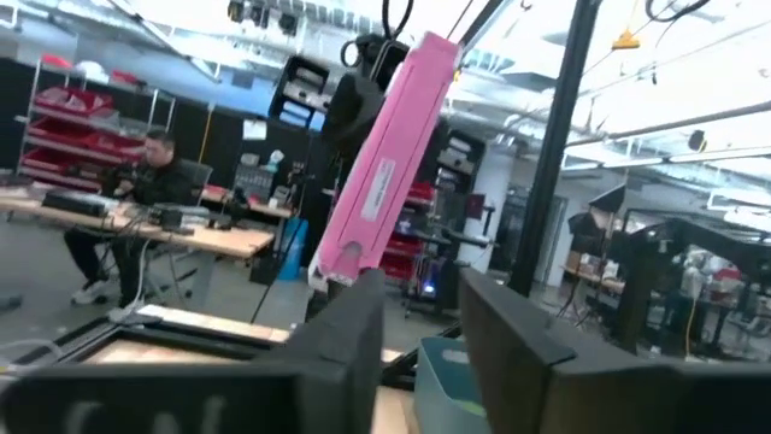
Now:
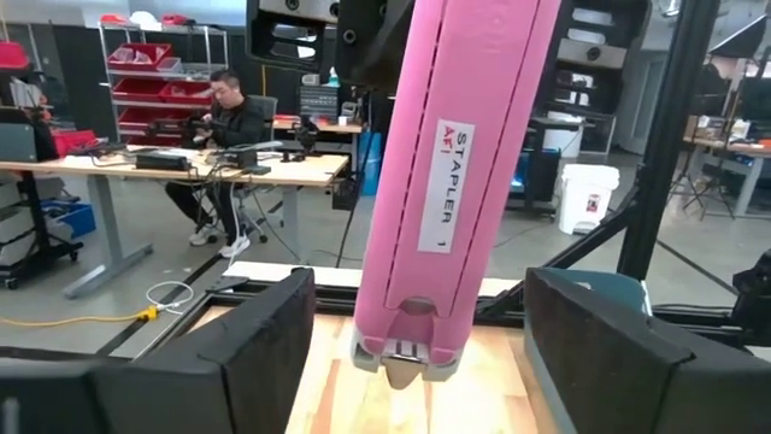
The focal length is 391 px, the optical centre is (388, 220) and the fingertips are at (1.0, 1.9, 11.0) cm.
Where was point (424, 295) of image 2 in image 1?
[358, 245]
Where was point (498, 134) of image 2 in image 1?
[405, 167]
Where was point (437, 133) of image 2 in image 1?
[380, 162]
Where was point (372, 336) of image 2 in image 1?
[325, 262]
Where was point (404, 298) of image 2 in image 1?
[348, 241]
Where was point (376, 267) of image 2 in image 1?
[337, 226]
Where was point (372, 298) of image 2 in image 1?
[331, 239]
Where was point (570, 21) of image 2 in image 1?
[448, 143]
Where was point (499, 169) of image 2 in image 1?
[404, 183]
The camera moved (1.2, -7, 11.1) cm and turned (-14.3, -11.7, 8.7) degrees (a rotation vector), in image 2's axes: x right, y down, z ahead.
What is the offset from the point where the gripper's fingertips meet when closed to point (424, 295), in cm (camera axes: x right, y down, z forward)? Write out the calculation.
Same point in image 1: (358, 245)
Lens distortion: small
With the camera's turn undone = (358, 245) rotated by (14.3, 11.7, -8.7) degrees = (435, 145)
Disparity in y = 145 - 295 = -150 px
Pixels from centre = 145 - 220 = -75 px
Depth = (focal length * move down - pixels from centre * move ahead) / disparity = (391 * (-7) - (-75) * 11.1) / (-150) = (-2737 - (-832.5)) / (-150) = -1904.5 / (-150) = 12.7 cm
Right of the camera = (x - centre x) * depth / focal length = (424 - 388) * 12.7 / 391 = 1.2 cm
Down from the camera = (y - centre y) * depth / focal length = (295 - 220) * 12.7 / 391 = 2.4 cm
Offset = (right, down, depth) - fingertips = (1.2, 2.4, 12.7) - (1.0, 1.9, 11.0) = (0.2, 0.5, 1.7) cm
Would closing now pinch that exact spot? maybe
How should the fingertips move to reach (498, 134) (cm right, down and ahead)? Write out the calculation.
Same point in image 1: (405, 167)
Lens distortion: small
With the camera's turn undone = (405, 167) rotated by (14.3, 11.7, -8.7) degrees = (474, 50)
Disparity in y = 50 - 134 = -84 px
Pixels from centre = 50 - 220 = -170 px
Depth = (focal length * move down - pixels from centre * move ahead) / disparity = (391 * (-7) - (-170) * 11.1) / (-84) = (-2737 - (-1887)) / (-84) = -850 / (-84) = 10.1 cm
Right of the camera = (x - centre x) * depth / focal length = (498 - 388) * 10.1 / 391 = 2.8 cm
Down from the camera = (y - centre y) * depth / focal length = (134 - 220) * 10.1 / 391 = -2.2 cm
Offset = (right, down, depth) - fingertips = (2.8, -2.2, 10.1) - (1.0, 1.9, 11.0) = (1.8, -4.1, -0.9) cm
Would closing now pinch that exact spot? no
